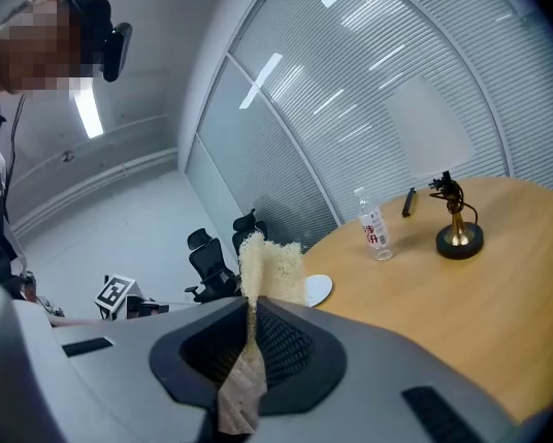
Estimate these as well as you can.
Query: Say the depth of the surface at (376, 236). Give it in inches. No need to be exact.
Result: Close to 16 in.
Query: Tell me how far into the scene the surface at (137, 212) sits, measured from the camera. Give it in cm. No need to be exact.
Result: It's roughly 201 cm from the lens.
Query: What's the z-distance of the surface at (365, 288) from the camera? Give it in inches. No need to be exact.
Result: About 15 in.
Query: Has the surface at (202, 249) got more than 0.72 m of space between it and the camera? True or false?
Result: true
